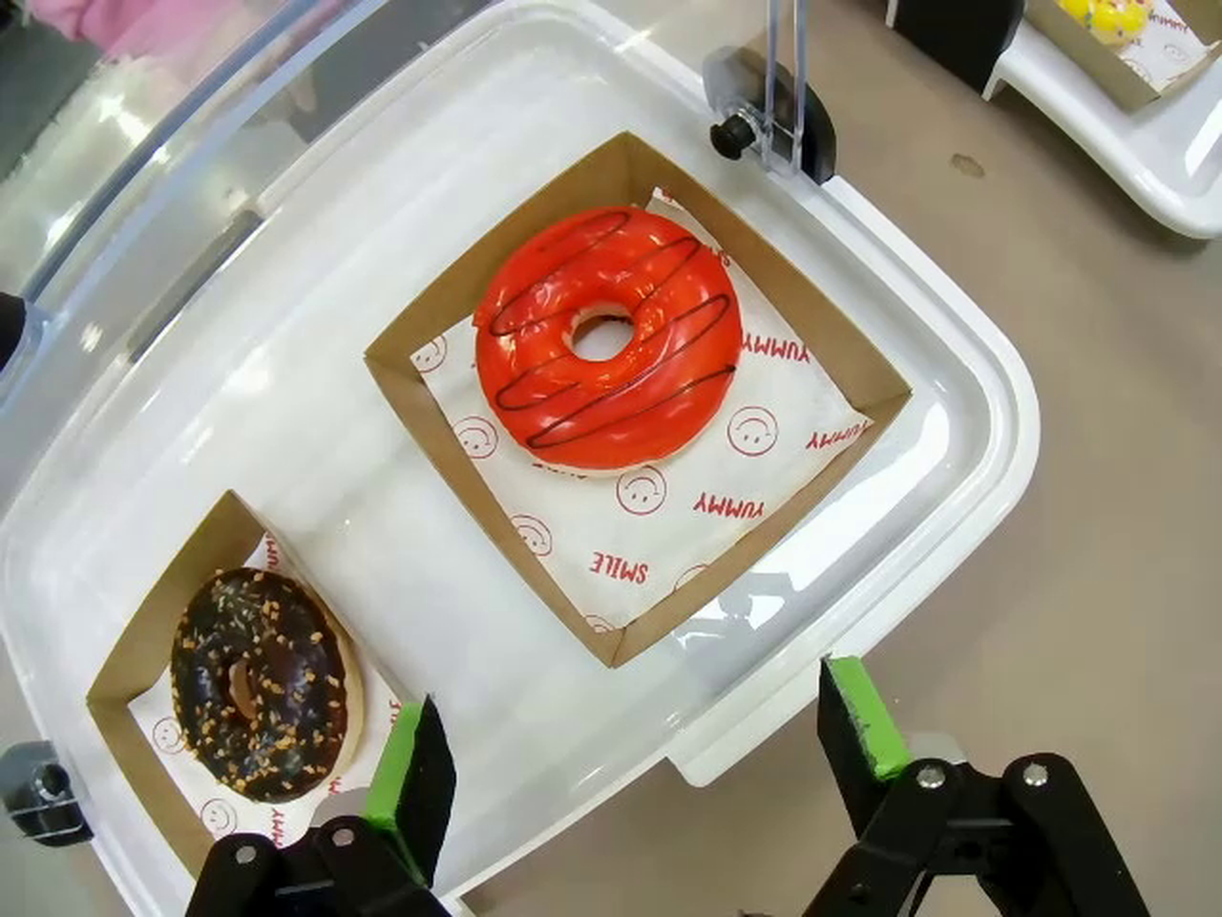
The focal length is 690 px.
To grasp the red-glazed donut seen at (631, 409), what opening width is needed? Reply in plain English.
From the image, the width of the red-glazed donut seen at (631, 409) is estimated at 8.9 cm.
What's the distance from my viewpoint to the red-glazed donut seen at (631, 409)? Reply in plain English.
The distance from the camera to the red-glazed donut seen at (631, 409) is 21.6 cm.
